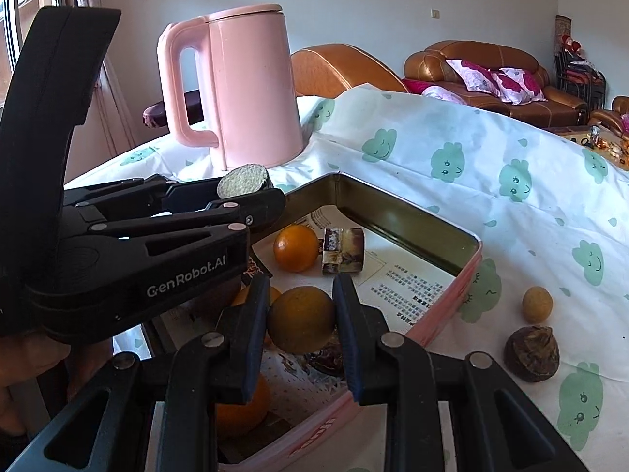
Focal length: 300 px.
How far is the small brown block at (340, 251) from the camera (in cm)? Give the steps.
Actual size: about 2.9 cm
Opposite edges: (322, 251), (364, 251)
Size in the image = 364 - 322 = 42 px
Distance = focal length * actual size / size in the image = 300 * 2.9 / 42 = 20.7 cm
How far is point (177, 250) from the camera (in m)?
0.088
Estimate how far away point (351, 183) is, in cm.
25.8
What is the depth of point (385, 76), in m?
1.168
